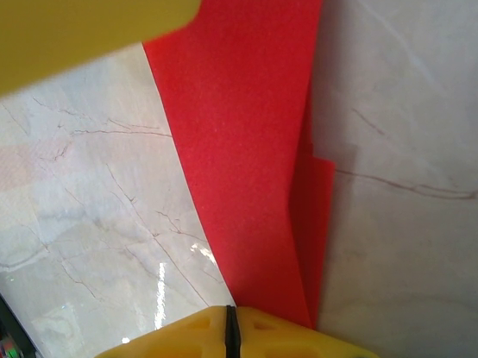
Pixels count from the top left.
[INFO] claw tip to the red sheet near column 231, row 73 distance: 2.5 in
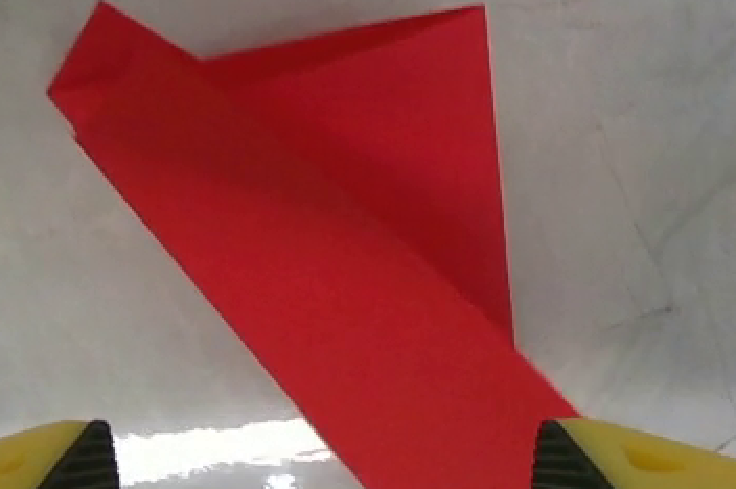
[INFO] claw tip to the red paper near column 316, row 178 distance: 2.9 in
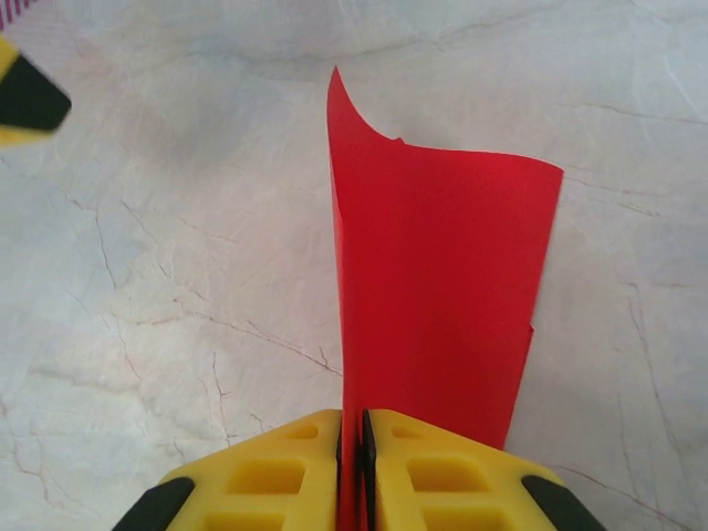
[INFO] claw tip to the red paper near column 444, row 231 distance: 3.0 in
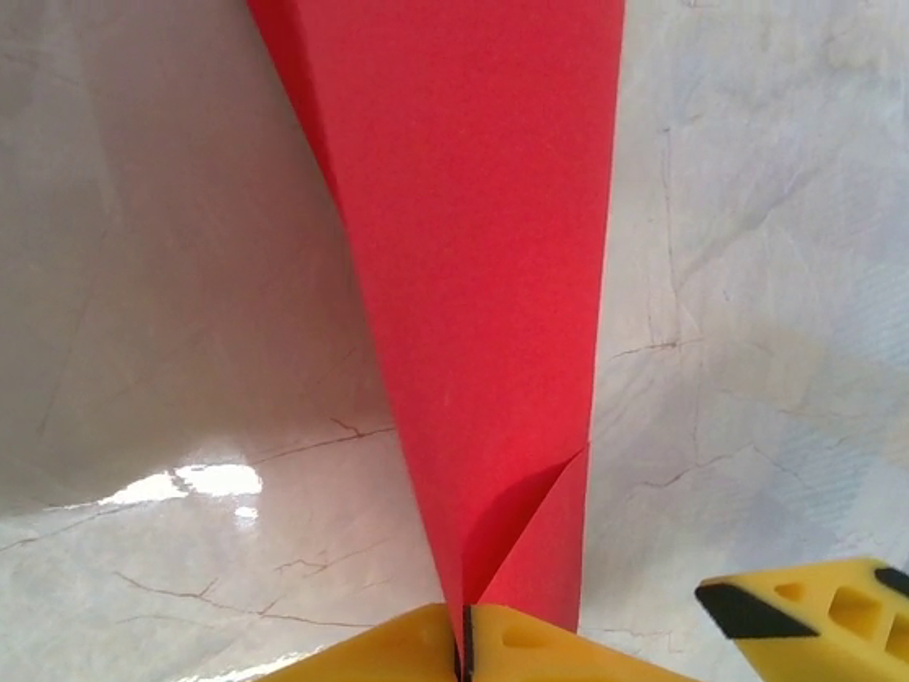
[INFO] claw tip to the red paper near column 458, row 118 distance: 3.2 in
